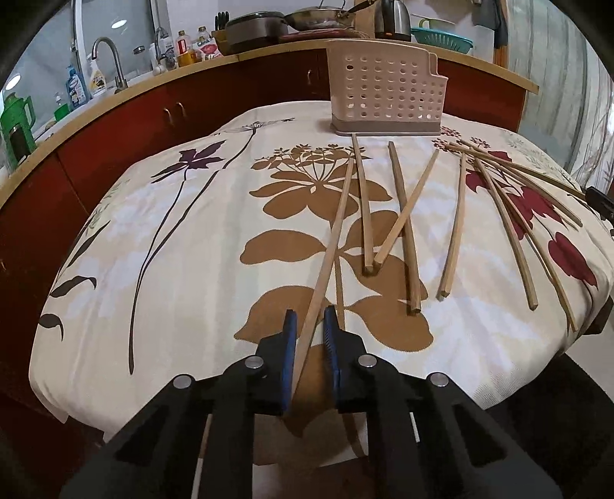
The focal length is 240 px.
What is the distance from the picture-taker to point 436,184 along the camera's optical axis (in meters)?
0.213

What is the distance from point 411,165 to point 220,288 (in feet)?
0.782

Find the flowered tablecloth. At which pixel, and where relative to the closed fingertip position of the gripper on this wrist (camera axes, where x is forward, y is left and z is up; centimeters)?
(173, 250), offset (5.1, 11.8, 4.2)

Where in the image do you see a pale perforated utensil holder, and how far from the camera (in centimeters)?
(384, 88), 24.9 centimeters

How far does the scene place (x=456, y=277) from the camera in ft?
0.462

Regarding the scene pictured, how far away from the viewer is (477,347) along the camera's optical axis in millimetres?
106

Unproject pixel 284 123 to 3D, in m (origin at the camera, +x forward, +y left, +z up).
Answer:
(0.367, 0.043, 0.239)

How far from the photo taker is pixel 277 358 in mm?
77

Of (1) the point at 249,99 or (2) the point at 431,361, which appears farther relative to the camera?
(1) the point at 249,99

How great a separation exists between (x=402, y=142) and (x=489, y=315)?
0.263 metres

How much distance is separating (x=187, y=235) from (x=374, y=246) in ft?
0.522

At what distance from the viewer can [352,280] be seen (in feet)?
0.489

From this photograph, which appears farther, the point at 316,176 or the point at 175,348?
the point at 316,176

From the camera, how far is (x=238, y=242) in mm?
178

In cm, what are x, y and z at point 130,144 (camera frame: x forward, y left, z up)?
(48.1, 52.4, 33.4)

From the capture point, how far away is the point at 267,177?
0.240m

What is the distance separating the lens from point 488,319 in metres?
0.116

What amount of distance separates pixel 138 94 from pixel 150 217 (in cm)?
56.8

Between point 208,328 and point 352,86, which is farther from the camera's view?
point 352,86
